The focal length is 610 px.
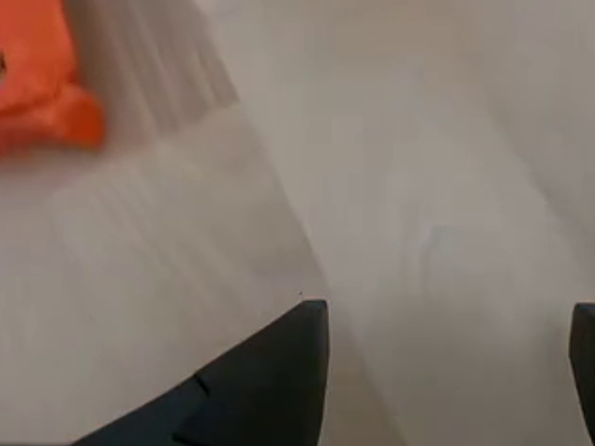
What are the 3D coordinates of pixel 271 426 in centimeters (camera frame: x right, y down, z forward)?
(-0.3, 2.4, 7.3)

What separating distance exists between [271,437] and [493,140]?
0.267 feet

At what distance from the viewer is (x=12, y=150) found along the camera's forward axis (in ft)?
0.47

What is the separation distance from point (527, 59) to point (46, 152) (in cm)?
10.7

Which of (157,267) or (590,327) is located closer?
(590,327)

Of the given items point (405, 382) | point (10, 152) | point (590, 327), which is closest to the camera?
point (590, 327)

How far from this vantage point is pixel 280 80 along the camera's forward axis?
13.6 centimetres

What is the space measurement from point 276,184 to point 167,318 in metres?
0.04

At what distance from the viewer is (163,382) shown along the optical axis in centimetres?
12.9

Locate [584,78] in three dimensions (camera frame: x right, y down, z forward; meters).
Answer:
(0.063, -0.032, 0.124)

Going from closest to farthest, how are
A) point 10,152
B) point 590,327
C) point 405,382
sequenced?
point 590,327 < point 405,382 < point 10,152

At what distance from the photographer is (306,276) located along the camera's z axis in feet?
0.42

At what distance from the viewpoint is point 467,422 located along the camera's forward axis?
0.12 m

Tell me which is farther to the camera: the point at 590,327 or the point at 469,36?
the point at 469,36

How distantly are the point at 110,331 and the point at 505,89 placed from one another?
0.320 feet

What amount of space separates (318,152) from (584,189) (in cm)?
5.7

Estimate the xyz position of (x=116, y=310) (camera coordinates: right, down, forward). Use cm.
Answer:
(-3.6, 1.8, 13.3)

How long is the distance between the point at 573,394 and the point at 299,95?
3.34 inches

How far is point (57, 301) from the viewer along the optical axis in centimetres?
13.6

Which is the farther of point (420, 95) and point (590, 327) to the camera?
point (420, 95)

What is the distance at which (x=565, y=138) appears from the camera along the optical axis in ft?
0.40

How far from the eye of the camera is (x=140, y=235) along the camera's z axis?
0.14 metres

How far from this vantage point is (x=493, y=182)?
0.12 metres
